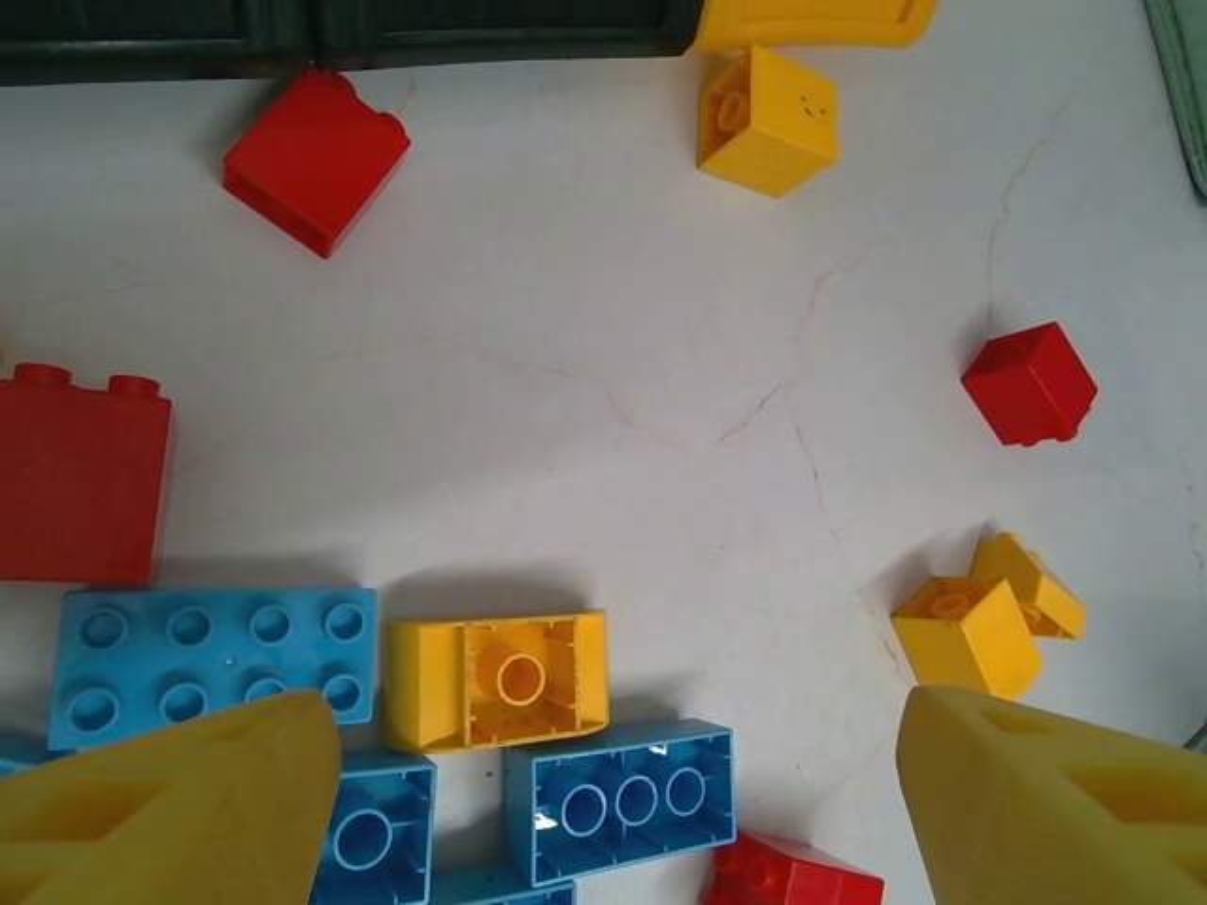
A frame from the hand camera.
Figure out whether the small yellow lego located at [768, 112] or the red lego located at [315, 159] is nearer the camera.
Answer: The red lego, it seems.
